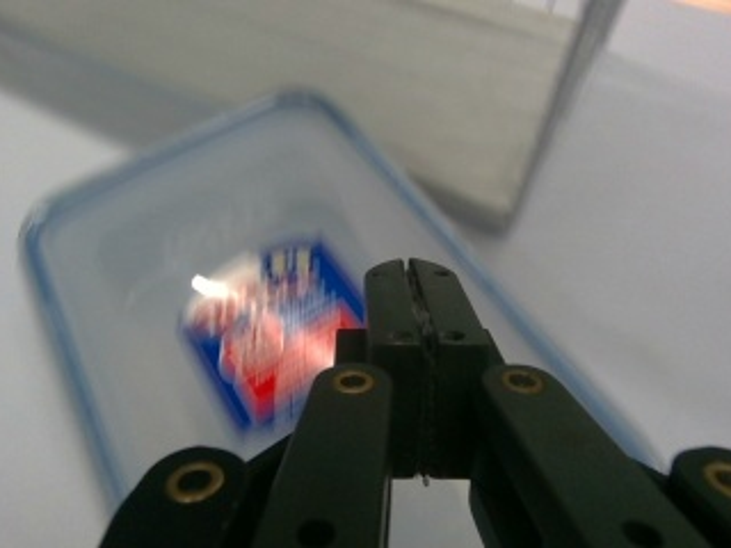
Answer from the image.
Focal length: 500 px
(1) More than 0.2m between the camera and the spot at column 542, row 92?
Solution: Yes.
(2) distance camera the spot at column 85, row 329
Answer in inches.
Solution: 8.7in.
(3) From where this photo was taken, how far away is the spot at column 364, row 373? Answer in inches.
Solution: 3.0in.
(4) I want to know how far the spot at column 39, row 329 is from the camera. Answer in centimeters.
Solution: 22.6cm.
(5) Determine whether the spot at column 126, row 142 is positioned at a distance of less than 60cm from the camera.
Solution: Yes.
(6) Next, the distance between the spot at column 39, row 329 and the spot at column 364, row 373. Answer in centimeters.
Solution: 21.2cm.
